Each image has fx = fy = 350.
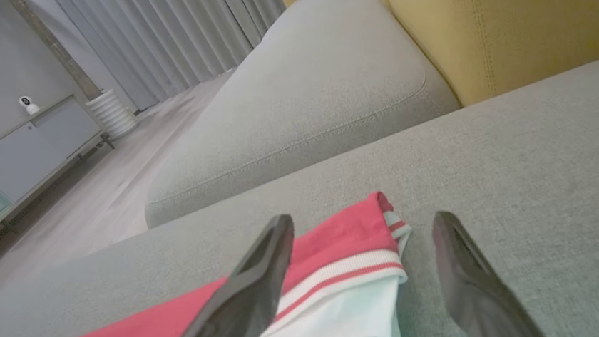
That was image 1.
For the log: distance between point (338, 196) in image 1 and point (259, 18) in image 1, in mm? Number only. 3611
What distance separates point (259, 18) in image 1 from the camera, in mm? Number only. 3562
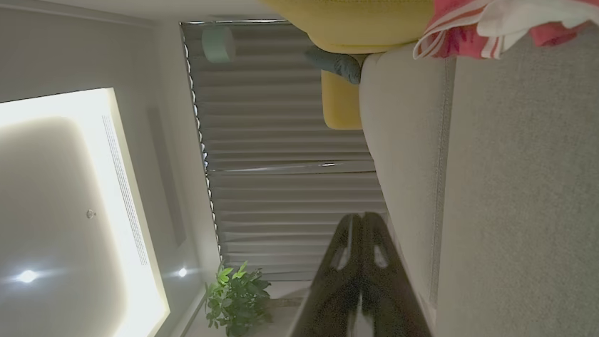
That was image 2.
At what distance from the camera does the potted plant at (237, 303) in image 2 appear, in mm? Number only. 3947
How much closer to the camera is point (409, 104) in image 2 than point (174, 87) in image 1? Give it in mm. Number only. 3264
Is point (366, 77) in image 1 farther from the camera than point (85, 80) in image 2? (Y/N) N
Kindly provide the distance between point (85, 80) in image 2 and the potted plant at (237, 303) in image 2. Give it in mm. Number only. 2534
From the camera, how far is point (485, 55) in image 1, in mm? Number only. 404
